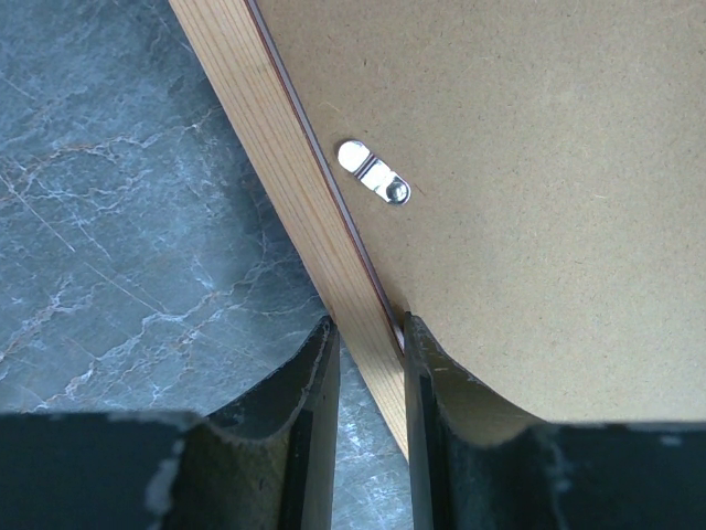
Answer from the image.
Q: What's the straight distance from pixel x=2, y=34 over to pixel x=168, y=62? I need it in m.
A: 0.035
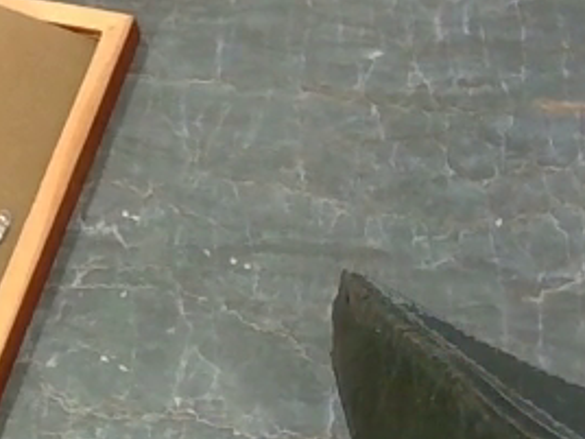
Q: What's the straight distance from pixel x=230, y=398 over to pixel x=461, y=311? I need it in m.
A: 0.109
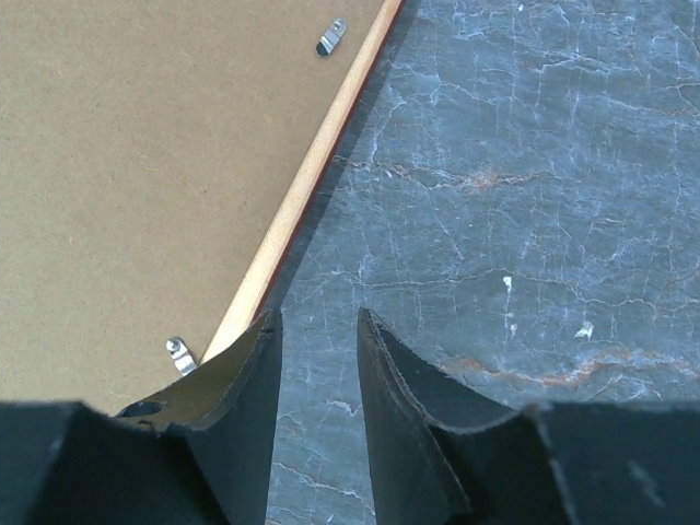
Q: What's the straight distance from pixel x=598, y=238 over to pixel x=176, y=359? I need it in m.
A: 0.233
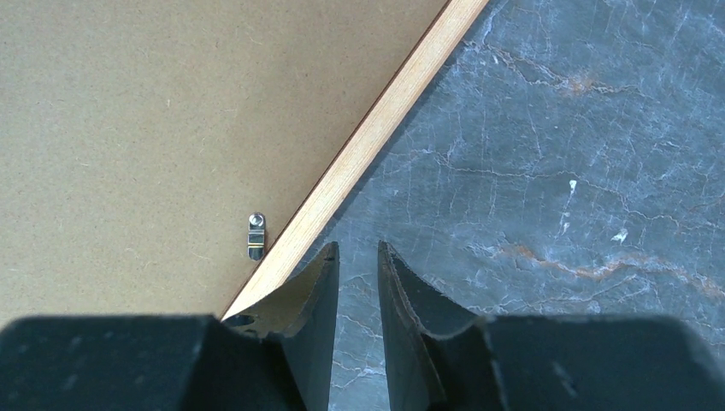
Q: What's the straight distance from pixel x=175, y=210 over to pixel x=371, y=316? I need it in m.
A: 0.118
